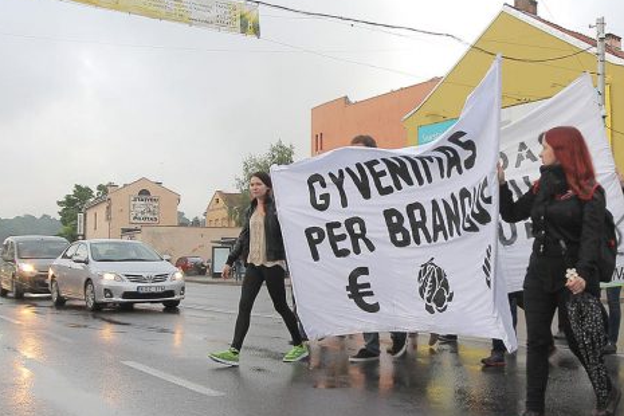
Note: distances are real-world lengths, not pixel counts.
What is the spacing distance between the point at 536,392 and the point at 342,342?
568cm

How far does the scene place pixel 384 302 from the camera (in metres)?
7.20

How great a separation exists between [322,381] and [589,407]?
239 cm

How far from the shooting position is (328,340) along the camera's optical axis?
35.1ft

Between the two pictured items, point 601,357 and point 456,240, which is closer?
point 601,357

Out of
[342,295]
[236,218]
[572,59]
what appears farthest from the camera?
[236,218]

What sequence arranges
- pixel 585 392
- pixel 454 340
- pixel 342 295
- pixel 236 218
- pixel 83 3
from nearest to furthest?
pixel 585 392
pixel 342 295
pixel 454 340
pixel 83 3
pixel 236 218

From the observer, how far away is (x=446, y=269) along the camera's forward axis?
6.52 m

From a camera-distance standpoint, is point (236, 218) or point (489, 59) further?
point (236, 218)

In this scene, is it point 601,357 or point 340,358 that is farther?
point 340,358

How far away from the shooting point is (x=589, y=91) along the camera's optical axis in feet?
23.9

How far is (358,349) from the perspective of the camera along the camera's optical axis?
9243 mm

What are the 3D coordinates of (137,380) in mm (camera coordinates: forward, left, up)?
(7302, 1516, -1520)

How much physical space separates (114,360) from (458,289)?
4080 mm

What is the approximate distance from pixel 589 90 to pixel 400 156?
75.9 inches

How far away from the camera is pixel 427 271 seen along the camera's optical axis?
6.71 metres

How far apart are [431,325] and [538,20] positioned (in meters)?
30.2

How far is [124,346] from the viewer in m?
9.91

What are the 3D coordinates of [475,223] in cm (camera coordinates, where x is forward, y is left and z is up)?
(616, -127, -12)

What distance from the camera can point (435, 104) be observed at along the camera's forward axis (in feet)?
128

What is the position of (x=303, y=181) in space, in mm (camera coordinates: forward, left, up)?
(7846, 66, 250)

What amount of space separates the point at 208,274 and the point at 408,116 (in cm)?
2251

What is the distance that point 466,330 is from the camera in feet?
20.3
